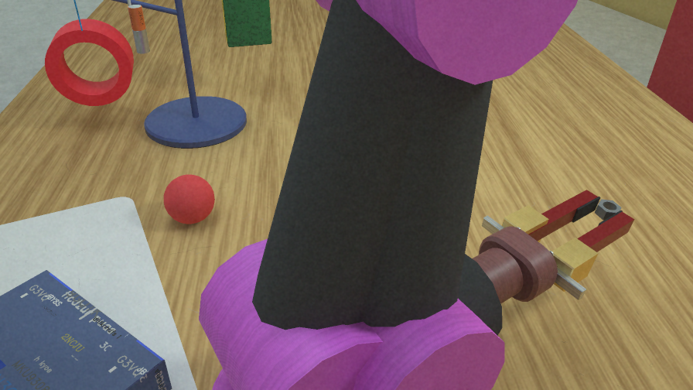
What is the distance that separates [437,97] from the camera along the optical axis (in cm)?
27.9

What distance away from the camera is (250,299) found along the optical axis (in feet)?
1.199

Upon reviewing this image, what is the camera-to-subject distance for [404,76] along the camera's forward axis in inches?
10.68

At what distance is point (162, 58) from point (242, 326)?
0.843 meters

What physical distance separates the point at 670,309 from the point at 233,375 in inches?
17.21

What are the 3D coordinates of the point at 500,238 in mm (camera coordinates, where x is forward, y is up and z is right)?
(456, -36, 125)

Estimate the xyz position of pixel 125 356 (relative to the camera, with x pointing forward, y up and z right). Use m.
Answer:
(0.447, -0.129, -0.176)

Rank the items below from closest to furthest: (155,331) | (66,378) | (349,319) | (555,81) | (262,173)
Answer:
(349,319) → (66,378) → (155,331) → (262,173) → (555,81)

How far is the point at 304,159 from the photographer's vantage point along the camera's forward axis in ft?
1.011

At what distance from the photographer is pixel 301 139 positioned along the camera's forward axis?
1.023 ft

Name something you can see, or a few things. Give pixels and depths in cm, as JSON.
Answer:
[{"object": "battery", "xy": [138, 29], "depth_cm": 60.5}, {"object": "ball", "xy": [189, 199], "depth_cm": 61.6}, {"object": "nut", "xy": [606, 209], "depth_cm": 52.5}]

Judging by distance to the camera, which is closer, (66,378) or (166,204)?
(66,378)

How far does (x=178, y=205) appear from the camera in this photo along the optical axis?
24.28 inches

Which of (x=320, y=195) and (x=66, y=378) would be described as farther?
(x=66, y=378)

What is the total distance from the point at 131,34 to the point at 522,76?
2.617 ft

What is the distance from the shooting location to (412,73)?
0.272 m

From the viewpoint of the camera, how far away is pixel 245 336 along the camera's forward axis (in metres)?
0.353

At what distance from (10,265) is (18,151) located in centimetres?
25.6
